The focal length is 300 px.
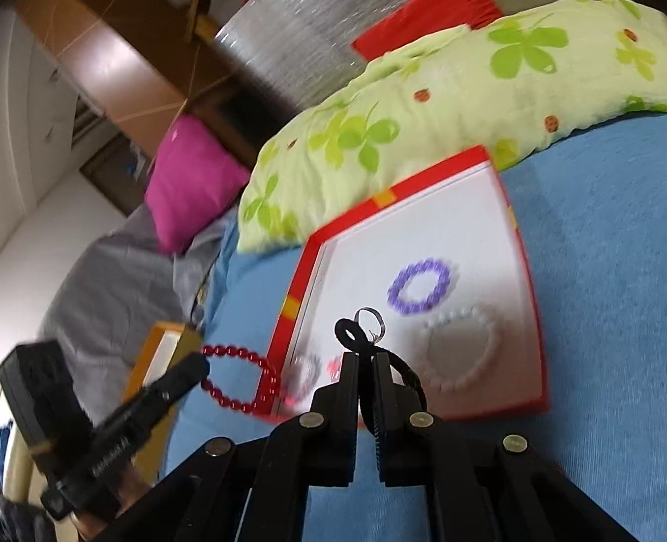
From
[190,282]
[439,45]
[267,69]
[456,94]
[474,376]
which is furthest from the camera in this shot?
[267,69]

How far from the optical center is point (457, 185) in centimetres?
30.6

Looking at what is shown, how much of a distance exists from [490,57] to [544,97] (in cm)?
7.1

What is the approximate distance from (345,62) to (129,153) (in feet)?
14.857

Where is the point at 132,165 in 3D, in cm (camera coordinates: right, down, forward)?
(-315.1, -163.4, 373.6)

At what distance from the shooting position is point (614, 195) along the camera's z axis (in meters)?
0.162

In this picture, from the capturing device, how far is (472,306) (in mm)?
209

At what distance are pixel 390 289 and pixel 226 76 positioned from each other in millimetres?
1076

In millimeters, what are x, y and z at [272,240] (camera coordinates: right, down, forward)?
(-102, -51, 493)

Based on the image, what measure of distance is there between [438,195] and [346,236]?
0.144 metres

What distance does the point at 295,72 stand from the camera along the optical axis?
0.855m

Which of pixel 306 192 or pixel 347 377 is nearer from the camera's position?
pixel 347 377

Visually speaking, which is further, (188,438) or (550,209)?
(188,438)

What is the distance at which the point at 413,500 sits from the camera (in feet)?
0.487

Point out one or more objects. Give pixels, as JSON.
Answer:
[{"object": "black cord", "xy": [356, 335]}]

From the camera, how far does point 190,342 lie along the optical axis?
58.7 cm

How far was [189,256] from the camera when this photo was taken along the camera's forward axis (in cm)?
78.2

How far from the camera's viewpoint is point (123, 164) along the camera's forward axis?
11.984 feet
